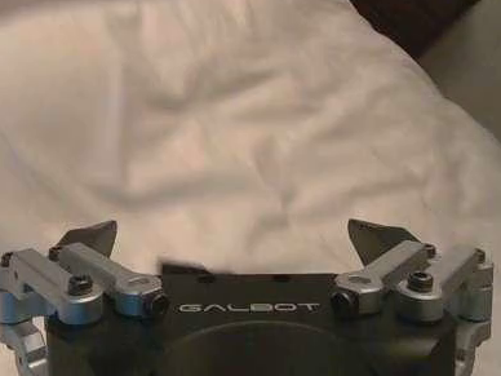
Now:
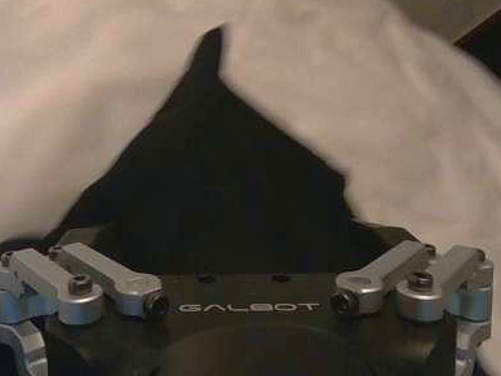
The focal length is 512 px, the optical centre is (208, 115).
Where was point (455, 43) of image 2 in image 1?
out of view
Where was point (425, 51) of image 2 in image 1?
out of view
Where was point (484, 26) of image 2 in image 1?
out of view
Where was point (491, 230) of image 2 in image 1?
out of view
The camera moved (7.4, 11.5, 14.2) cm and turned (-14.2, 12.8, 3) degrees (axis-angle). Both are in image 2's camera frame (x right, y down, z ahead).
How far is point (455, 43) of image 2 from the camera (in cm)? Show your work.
Same point in image 1: out of view, so can't triangulate
Depth ≈ 344.9 cm
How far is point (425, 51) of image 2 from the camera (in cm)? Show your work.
Same point in image 1: out of view, so can't triangulate
Depth ≈ 120.5 cm
